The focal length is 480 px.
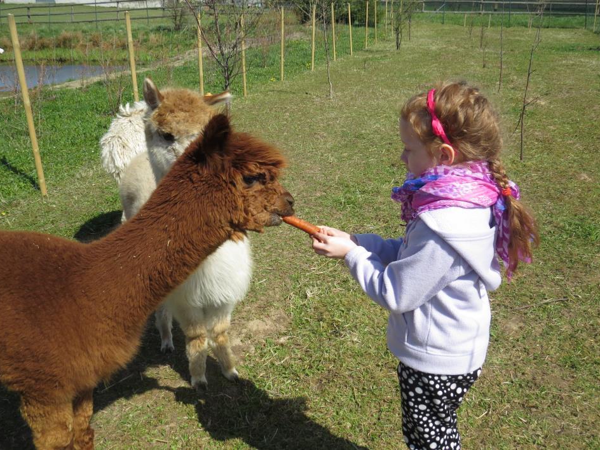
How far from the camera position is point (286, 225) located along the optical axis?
4.89m

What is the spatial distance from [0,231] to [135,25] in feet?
97.8

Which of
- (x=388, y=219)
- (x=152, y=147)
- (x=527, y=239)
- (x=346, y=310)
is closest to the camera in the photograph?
(x=527, y=239)

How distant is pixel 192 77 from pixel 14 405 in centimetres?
1095

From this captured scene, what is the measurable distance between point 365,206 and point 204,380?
111 inches

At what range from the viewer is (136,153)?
4.59 m

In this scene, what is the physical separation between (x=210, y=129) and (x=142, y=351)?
2.18m

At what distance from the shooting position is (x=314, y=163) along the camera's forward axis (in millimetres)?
6470

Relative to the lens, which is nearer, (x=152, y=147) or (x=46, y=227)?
(x=152, y=147)

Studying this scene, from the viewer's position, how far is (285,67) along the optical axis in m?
14.4

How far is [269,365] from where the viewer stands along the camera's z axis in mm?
3030

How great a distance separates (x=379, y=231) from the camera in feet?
15.0

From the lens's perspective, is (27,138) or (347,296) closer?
(347,296)

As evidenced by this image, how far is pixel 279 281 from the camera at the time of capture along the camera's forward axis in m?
3.89

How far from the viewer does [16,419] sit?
2.63 metres

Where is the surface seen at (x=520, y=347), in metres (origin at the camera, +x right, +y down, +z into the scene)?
(1.43, 0.80, 3.09)

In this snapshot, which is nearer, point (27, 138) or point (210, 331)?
point (210, 331)

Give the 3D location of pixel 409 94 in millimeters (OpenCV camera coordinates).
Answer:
(2384, -2857, 10426)

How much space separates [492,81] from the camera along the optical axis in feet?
37.1

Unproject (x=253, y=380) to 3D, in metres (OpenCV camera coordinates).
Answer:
(-0.28, 0.95, 2.92)

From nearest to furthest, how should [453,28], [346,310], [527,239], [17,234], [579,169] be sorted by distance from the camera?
[527,239] → [17,234] → [346,310] → [579,169] → [453,28]

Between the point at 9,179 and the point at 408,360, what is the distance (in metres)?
6.06

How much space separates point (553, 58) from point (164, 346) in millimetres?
15394
